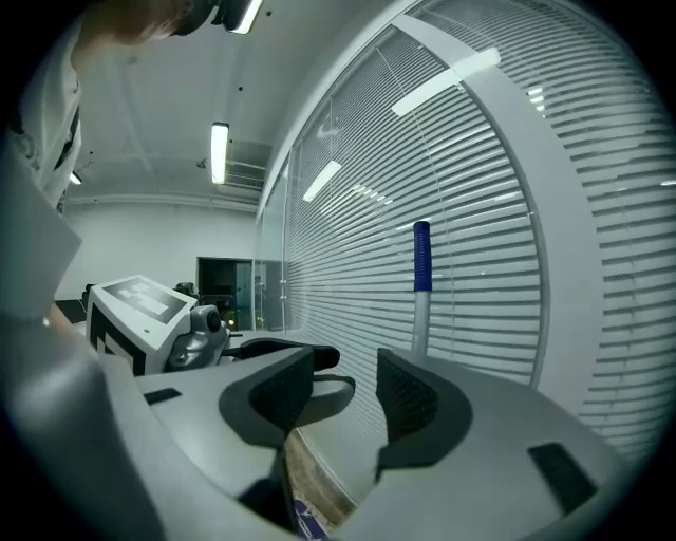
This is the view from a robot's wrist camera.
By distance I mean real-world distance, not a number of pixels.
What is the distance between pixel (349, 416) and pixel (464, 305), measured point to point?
Somewhere around 23.1 in.
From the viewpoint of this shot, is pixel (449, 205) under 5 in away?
No
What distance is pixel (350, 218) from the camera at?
Its depth is about 20.6 in.
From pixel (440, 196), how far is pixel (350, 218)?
roughly 12.0 in
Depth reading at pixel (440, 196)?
That's 10.7 in.
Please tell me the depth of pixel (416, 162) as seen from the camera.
Maybe 12.2 in.
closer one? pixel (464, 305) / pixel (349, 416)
pixel (464, 305)
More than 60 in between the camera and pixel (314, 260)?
No
